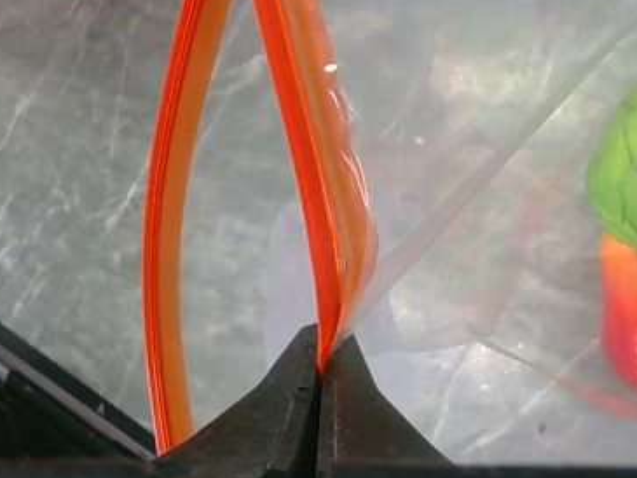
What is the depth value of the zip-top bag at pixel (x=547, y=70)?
Approx. 33.8 cm

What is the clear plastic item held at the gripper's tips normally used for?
Storing things

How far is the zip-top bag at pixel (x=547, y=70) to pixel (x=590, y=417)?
Approx. 17.3 cm

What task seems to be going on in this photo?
The gripper is handling the orange-edged opening of a clear plastic bag.

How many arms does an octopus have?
Eight

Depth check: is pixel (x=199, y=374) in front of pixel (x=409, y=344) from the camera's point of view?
Nope

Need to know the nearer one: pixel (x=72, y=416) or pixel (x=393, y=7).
Pixel (x=393, y=7)

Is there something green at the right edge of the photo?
Yes, there is

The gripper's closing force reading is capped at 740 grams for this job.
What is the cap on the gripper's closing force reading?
740 grams

